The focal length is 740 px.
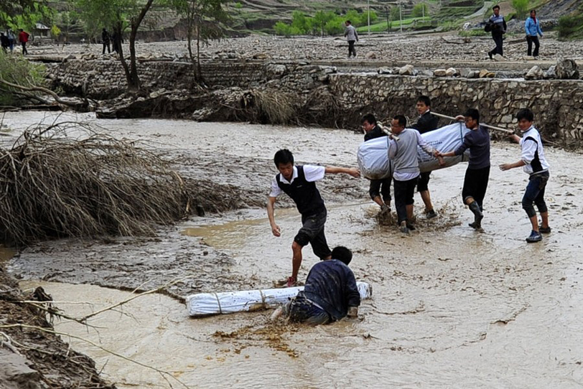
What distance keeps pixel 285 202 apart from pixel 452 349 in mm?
6467

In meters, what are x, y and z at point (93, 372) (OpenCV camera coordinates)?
(-1.36, 1.22, 5.09)

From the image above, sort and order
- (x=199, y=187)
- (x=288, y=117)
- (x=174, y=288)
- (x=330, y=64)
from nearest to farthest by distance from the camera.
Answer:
(x=174, y=288), (x=199, y=187), (x=288, y=117), (x=330, y=64)

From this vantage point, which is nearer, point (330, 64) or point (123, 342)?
point (123, 342)

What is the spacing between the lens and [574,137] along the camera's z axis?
1655 cm

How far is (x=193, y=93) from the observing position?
25.7 meters

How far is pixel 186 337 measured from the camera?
22.5ft

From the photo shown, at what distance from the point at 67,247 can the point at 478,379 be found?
598 cm

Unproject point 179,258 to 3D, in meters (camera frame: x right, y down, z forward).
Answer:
(-1.40, 0.80, 9.32)

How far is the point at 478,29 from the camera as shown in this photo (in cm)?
5050

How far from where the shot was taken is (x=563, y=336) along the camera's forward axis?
675cm

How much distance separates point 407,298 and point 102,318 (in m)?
3.13

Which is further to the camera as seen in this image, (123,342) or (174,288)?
(174,288)

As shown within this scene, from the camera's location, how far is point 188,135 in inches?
813

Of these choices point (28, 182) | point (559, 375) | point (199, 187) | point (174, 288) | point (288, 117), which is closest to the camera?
point (559, 375)

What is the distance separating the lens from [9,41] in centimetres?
4225

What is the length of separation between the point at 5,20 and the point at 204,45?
112 ft

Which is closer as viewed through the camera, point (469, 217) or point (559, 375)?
point (559, 375)

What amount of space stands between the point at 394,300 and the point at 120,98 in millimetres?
21671

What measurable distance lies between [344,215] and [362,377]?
19.0 feet

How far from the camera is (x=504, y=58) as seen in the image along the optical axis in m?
25.0

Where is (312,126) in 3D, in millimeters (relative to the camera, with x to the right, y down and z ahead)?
(632, -2008, 22031)

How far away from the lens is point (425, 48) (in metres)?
36.3
